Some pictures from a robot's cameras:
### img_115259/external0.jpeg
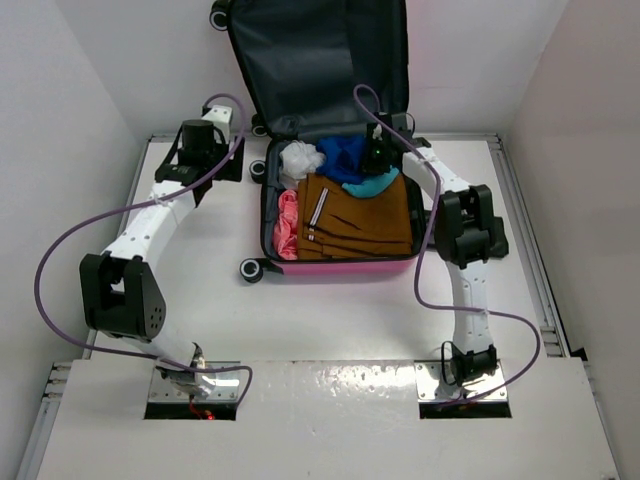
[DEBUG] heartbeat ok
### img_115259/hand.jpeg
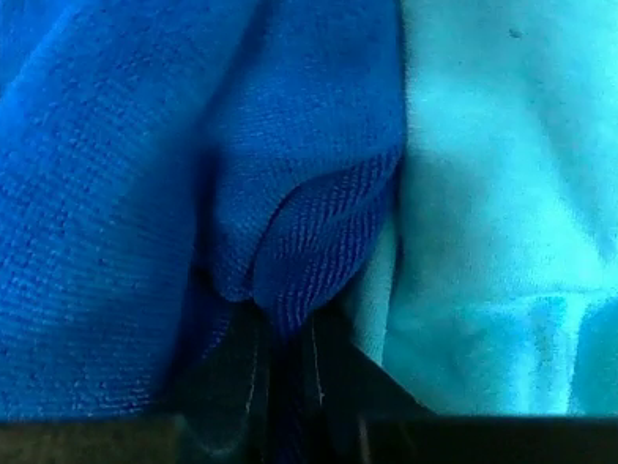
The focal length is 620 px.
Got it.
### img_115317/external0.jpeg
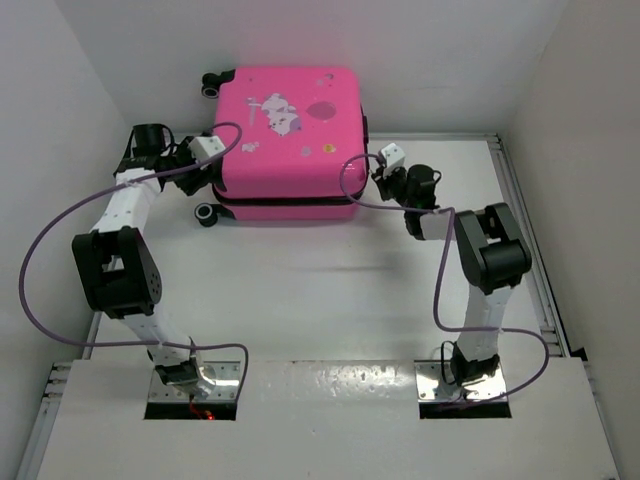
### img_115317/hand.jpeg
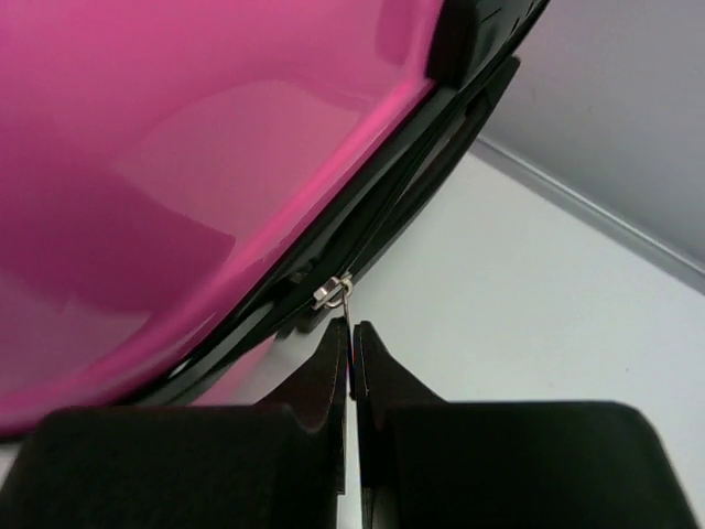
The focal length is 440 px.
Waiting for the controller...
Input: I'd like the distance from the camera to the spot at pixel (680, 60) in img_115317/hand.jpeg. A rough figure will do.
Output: Roughly 29 cm
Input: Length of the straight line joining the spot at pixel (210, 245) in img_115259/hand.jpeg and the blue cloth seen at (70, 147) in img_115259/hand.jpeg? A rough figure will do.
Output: Roughly 3 cm
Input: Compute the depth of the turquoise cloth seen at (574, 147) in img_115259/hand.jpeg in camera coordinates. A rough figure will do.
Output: Roughly 12 cm
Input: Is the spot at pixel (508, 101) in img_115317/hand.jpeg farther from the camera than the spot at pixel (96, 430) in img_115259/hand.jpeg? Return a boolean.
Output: True
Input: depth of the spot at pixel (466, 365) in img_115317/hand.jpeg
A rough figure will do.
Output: Roughly 26 cm
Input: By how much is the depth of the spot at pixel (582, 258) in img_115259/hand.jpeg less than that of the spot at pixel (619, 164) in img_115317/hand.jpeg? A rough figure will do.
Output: 23 cm
